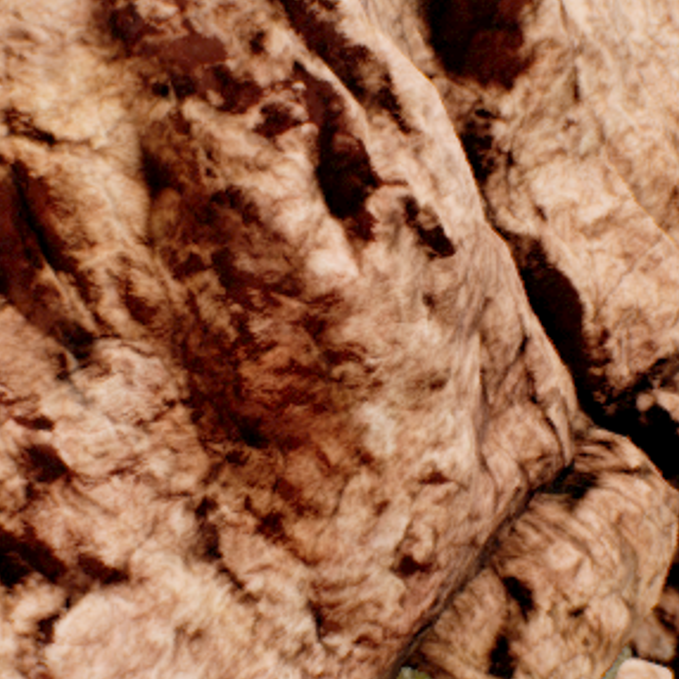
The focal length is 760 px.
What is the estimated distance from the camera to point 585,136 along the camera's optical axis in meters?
7.21

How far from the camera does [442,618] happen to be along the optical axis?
6107mm

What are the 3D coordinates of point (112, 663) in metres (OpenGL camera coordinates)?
(-1.43, -2.05, -4.64)

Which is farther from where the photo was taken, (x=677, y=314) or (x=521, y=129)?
(x=677, y=314)

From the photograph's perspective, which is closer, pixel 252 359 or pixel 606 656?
pixel 252 359

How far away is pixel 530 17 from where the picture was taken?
6.45 metres

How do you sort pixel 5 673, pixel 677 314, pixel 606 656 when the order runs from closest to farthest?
pixel 5 673 < pixel 606 656 < pixel 677 314

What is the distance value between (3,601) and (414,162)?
3.78 meters

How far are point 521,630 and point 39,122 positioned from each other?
5.19m

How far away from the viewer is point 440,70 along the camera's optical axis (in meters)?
6.69

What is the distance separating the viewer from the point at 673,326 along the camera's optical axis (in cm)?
749

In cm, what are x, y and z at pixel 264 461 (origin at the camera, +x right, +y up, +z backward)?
(-49, -80, -490)

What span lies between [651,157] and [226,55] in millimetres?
4710

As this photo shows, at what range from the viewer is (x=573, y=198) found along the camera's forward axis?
7115 millimetres

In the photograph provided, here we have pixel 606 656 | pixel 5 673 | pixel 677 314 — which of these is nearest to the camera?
pixel 5 673

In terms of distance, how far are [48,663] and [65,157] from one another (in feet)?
10.3

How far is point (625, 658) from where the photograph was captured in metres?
6.74

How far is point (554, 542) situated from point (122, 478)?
3723mm

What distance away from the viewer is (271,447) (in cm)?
488

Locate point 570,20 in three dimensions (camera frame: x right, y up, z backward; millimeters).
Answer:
(1998, 2756, -6818)

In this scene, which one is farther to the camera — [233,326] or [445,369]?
[445,369]

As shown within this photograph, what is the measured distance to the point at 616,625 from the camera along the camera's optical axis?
254 inches

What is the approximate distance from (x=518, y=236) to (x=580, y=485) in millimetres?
2352
